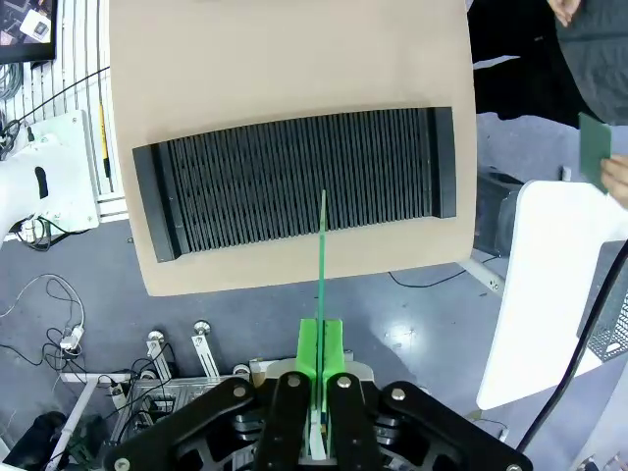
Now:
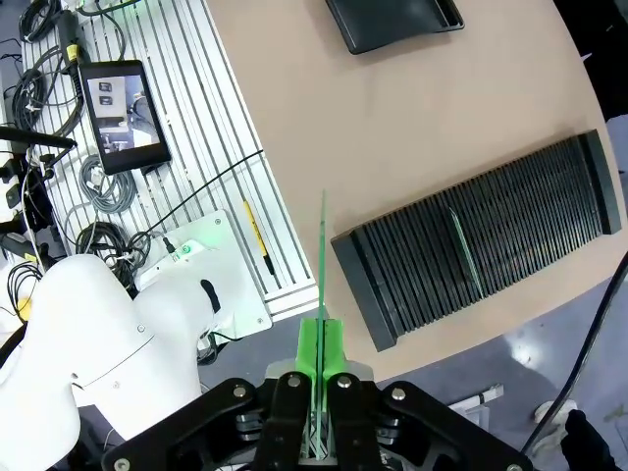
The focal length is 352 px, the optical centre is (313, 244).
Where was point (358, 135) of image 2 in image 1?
[190, 59]
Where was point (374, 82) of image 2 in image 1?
[221, 14]
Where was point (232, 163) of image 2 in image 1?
[99, 68]
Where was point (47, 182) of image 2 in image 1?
out of view
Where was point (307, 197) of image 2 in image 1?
[132, 107]
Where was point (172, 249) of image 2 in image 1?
[31, 139]
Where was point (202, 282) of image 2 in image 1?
[37, 168]
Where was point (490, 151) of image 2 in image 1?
[317, 99]
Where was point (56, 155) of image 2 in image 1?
out of view
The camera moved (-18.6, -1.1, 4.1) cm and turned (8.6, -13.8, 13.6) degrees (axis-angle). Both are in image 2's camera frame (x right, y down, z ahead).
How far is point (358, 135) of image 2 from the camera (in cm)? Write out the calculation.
Match in image 1: (190, 59)
Lens distortion: too large to triangulate
Estimated depth ≈ 49.2 cm
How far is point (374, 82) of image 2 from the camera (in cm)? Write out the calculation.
Match in image 1: (221, 14)
Lens distortion: too large to triangulate
Estimated depth ≈ 47.7 cm
